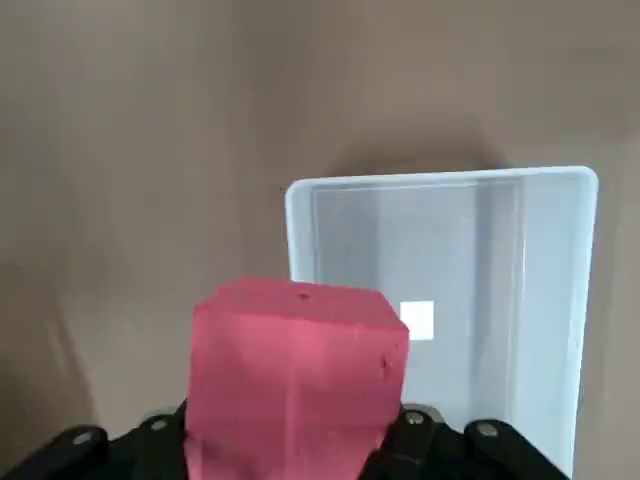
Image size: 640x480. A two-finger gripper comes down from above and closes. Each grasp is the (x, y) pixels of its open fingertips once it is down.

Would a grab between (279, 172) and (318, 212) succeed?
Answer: Yes

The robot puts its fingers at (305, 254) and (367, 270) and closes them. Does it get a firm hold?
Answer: No

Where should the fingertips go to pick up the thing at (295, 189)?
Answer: [[283, 178], [313, 204]]

